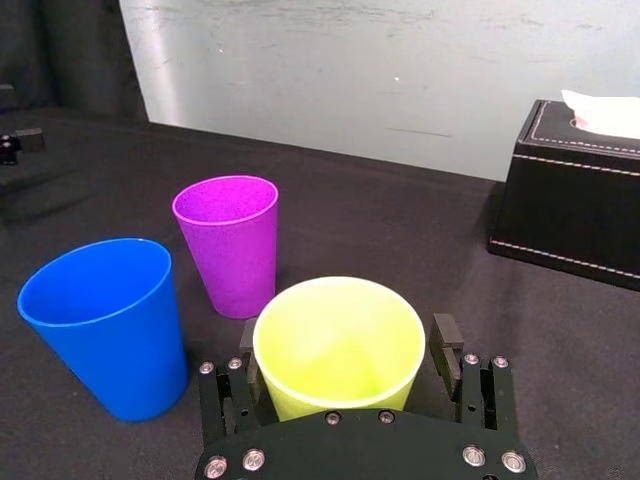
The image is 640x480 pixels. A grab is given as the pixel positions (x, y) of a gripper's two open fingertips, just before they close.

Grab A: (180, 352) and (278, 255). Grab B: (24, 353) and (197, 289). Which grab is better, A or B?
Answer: B

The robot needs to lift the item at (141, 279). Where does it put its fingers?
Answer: [[18, 366], [201, 288]]

